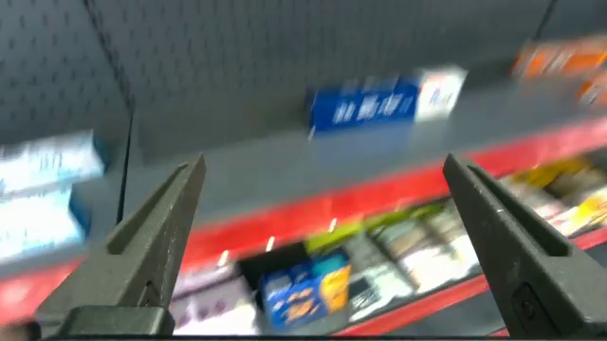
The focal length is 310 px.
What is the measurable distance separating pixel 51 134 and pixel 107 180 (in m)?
0.18

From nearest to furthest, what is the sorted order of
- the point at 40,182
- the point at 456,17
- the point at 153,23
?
the point at 40,182
the point at 153,23
the point at 456,17

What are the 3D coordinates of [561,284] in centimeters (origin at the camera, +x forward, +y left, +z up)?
(7.1, -5.8, -2.5)

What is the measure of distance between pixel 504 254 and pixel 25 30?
1.981 ft

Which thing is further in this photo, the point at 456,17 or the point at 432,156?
the point at 456,17

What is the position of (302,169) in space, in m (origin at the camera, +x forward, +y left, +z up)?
(0.384, 0.003, 0.007)

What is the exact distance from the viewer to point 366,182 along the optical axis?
1.186 feet

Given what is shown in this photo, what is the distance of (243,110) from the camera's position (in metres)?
0.51

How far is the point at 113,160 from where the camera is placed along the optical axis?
41.9cm

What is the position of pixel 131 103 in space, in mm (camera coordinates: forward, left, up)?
(528, 295, 122)

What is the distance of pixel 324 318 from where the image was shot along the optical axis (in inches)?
25.89

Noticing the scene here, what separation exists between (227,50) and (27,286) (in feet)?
1.35

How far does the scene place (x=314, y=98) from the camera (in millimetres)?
414

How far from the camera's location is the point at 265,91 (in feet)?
1.87

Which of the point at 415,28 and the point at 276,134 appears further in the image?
the point at 415,28

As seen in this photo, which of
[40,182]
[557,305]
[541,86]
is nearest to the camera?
[557,305]

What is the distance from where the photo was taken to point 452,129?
44.8cm

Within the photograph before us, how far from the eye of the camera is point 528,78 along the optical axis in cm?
58.8

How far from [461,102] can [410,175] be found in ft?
0.75

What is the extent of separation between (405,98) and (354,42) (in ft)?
0.69

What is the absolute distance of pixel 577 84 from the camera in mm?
559

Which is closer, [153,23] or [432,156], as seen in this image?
[432,156]

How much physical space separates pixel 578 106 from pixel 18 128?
87.8cm
